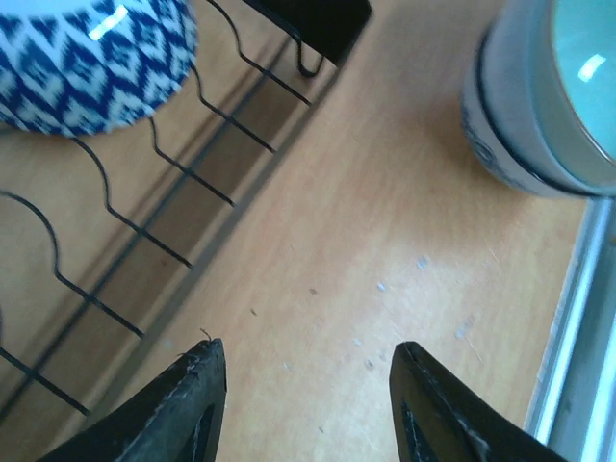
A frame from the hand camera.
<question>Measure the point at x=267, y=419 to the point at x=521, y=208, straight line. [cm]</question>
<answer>Approx. 20.5 cm</answer>
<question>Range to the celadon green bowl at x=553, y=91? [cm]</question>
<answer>Approx. 15.3 cm</answer>
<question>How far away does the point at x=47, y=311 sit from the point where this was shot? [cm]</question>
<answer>Approx. 17.7 cm</answer>
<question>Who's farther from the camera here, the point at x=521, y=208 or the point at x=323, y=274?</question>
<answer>The point at x=521, y=208</answer>
